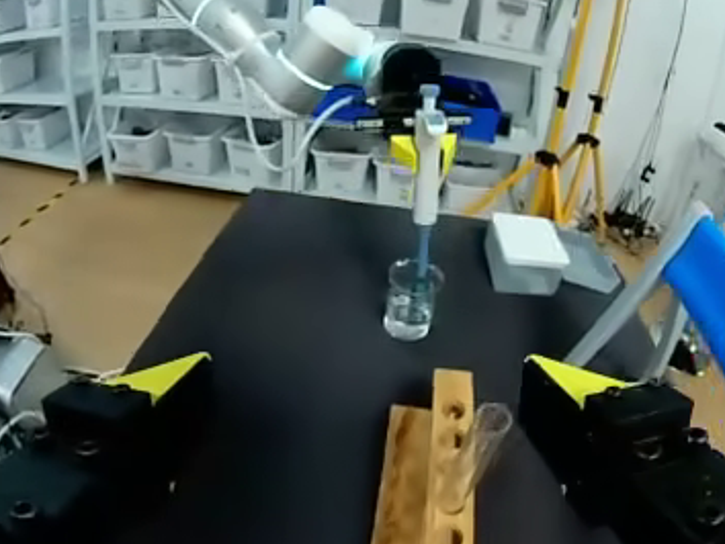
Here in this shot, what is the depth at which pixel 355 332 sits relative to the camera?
1.770ft

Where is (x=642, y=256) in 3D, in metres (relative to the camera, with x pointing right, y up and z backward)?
(1.632, 0.036, -2.154)

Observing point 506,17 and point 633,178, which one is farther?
point 633,178

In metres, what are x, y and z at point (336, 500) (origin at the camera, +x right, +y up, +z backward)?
(-0.024, -0.214, -0.362)

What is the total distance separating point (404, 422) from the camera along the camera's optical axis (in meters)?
0.424

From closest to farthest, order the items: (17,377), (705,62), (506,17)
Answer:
(17,377) → (506,17) → (705,62)

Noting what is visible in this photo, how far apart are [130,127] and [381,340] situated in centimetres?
238.3

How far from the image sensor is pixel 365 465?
1.295ft

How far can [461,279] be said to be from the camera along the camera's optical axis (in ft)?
2.099

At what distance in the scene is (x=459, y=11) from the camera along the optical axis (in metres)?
1.418

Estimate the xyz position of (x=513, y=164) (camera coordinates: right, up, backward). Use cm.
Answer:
(83.1, 57.7, -222.3)

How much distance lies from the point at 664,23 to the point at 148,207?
306.4 cm

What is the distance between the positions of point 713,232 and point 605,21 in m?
2.164

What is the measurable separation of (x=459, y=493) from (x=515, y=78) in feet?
7.553

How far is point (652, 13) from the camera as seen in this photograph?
1.668 meters

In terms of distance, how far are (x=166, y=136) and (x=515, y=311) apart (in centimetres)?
204.7

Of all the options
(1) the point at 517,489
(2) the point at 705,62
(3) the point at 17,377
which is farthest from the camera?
(2) the point at 705,62

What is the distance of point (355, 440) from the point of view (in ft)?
1.368

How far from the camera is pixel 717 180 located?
2.084 m

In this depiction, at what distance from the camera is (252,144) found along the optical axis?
1993 mm

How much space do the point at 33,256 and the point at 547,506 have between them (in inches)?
87.21

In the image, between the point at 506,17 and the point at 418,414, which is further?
the point at 506,17

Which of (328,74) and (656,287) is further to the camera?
(328,74)
